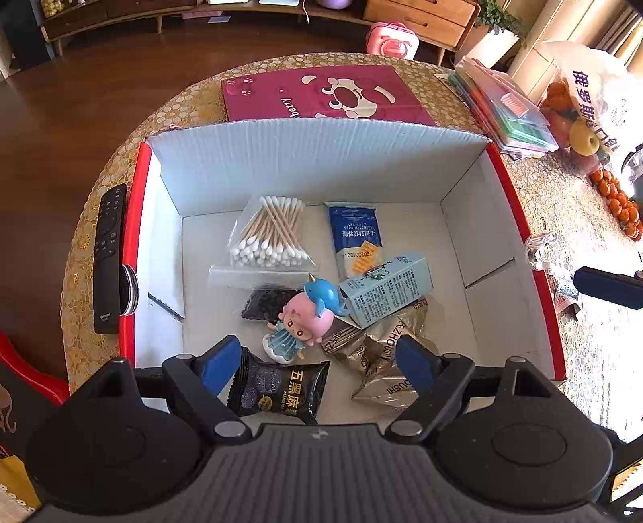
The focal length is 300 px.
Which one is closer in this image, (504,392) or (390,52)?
(504,392)

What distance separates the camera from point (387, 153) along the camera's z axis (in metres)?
0.23

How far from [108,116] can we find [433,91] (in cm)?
121.6

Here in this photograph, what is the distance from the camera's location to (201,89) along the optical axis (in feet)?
1.09

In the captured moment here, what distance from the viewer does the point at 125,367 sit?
0.08 meters

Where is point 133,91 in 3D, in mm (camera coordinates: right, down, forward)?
(-808, -758, 953)

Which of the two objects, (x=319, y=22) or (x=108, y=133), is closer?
(x=108, y=133)

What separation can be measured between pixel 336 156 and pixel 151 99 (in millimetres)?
1163

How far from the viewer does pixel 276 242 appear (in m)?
0.23

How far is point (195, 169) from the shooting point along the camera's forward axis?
0.682 ft

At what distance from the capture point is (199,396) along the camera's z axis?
7.1cm

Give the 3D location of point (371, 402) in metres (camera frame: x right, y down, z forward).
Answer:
(0.042, 0.111, 0.223)

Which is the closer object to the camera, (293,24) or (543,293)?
(543,293)

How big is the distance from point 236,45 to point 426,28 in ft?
3.08

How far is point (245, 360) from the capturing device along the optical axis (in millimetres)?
216

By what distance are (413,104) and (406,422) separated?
0.39 m

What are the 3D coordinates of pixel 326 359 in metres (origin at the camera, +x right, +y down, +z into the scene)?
(0.006, 0.075, 0.231)

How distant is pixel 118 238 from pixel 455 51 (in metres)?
1.70

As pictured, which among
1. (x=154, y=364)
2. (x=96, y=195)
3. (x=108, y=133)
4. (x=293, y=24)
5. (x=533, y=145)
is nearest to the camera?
(x=154, y=364)

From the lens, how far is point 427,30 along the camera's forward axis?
107.5 centimetres

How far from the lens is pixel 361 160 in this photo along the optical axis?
233 millimetres

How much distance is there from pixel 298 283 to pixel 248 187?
0.301ft

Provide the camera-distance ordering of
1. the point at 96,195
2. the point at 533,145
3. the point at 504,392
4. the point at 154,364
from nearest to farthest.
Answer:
the point at 504,392 < the point at 154,364 < the point at 96,195 < the point at 533,145
